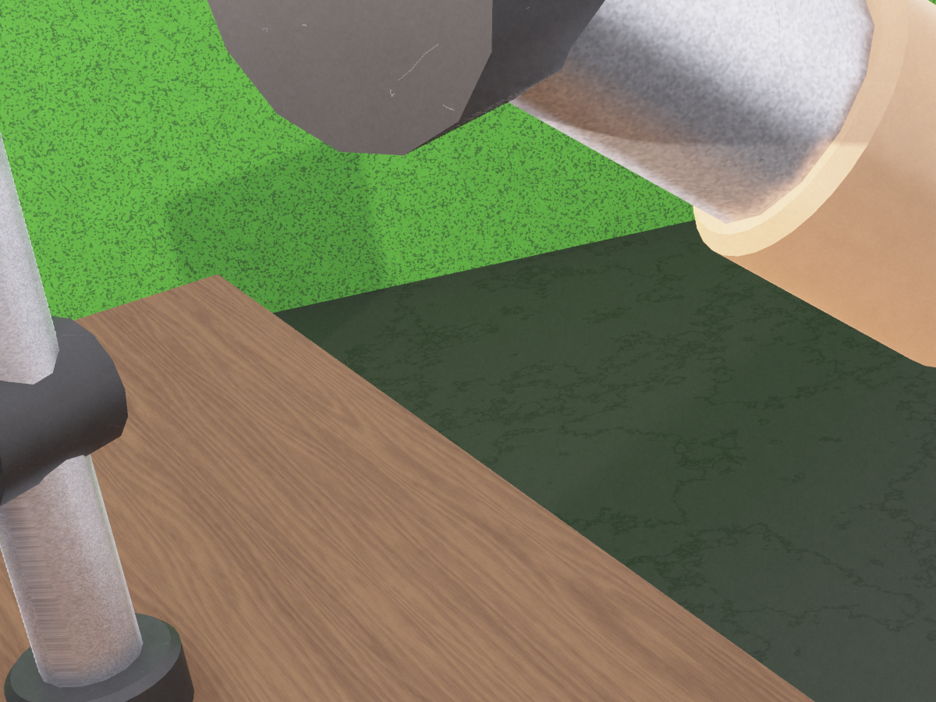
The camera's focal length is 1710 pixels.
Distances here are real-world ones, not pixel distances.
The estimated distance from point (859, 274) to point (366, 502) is 68.1 cm.
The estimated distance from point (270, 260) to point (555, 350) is 70.4 cm.
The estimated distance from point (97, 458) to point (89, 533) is 33.8 cm.
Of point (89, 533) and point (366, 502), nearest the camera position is point (89, 533).
